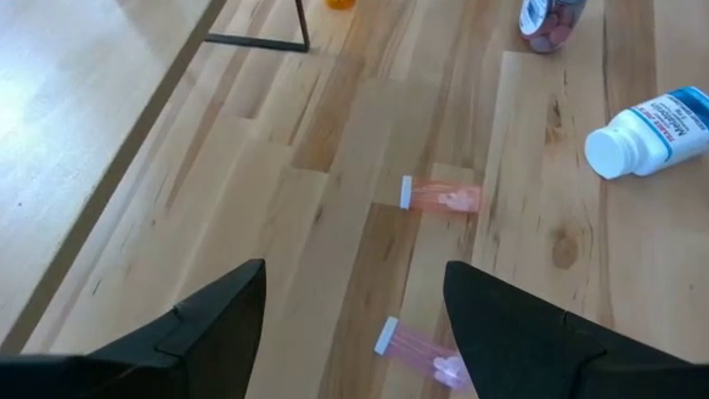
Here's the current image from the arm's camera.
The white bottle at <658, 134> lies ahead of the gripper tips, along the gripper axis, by 7.7 inches.
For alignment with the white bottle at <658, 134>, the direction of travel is right.
